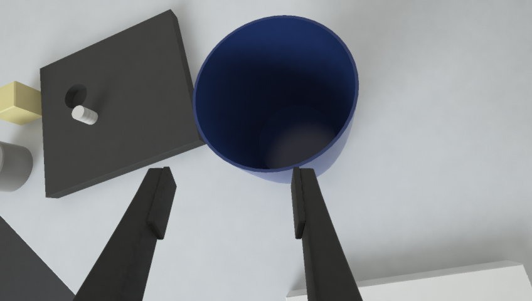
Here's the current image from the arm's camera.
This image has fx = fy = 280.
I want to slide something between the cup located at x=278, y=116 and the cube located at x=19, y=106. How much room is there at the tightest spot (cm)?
about 24 cm

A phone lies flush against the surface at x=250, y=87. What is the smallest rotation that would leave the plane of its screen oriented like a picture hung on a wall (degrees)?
about 4 degrees

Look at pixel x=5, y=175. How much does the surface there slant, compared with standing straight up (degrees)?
about 0 degrees

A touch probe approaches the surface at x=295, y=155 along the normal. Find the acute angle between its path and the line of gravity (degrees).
about 0 degrees

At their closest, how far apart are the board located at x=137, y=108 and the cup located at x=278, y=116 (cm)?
about 4 cm

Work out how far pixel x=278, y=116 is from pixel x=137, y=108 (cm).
about 13 cm

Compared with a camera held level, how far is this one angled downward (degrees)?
about 71 degrees

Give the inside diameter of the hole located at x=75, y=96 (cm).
about 3 cm

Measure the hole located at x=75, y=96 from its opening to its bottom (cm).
about 1 cm

